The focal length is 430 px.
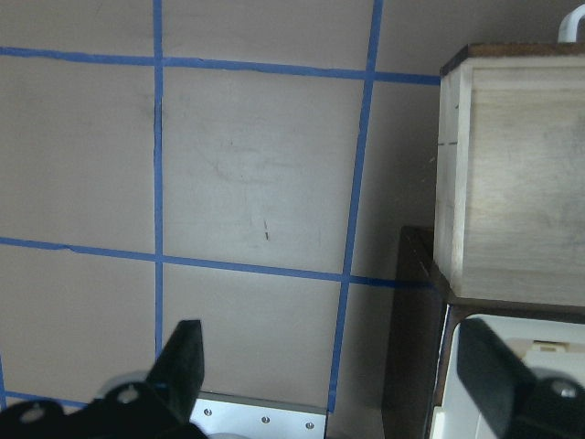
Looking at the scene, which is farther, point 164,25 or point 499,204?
point 164,25

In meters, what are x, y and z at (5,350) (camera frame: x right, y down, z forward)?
(-0.415, 0.187, 0.599)

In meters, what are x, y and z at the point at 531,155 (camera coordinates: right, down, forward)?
(0.194, -0.053, 0.358)

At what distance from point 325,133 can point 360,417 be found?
1.228ft

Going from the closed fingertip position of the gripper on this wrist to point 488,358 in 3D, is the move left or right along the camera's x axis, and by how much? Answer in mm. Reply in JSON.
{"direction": "right", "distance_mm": 41}

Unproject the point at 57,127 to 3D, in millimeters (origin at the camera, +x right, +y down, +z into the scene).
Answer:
(-293, -109, 514)

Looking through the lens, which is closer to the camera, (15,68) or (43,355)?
(15,68)

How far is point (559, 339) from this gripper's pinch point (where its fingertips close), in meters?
0.18

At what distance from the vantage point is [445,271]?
13.50 inches

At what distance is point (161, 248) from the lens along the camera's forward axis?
539mm

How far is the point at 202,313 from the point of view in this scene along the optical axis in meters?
0.55

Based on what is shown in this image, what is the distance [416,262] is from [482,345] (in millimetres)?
280

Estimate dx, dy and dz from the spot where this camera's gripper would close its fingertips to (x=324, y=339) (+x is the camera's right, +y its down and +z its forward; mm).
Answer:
(19, 117, 387)

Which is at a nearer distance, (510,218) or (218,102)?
(510,218)

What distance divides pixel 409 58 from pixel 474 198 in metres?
0.18

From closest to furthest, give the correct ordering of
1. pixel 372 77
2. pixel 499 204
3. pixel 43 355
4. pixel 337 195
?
pixel 499 204
pixel 372 77
pixel 337 195
pixel 43 355

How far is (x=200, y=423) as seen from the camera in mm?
578

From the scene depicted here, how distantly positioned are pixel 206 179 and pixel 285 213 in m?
0.10

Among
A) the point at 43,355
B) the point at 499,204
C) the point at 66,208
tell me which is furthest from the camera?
the point at 43,355

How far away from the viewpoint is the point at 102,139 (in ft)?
1.68

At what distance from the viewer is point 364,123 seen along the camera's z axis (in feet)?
1.57

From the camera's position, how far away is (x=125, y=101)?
0.50m

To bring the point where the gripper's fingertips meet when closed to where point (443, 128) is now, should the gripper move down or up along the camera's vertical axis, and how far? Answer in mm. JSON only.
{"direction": "up", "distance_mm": 113}

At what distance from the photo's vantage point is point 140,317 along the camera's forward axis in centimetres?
56.5

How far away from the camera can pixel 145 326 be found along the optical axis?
1.861ft

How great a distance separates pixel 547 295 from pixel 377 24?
0.31 meters

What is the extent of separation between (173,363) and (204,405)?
513mm
